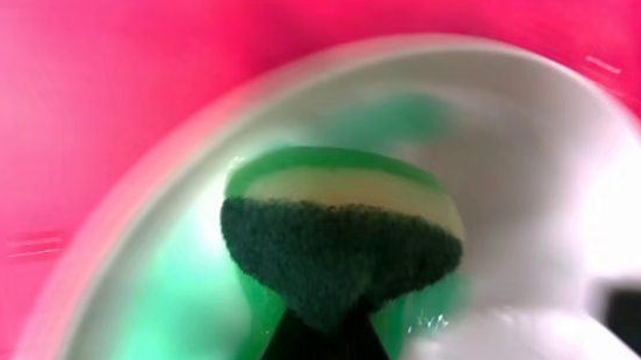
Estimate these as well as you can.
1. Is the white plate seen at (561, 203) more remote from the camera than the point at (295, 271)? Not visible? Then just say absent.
yes
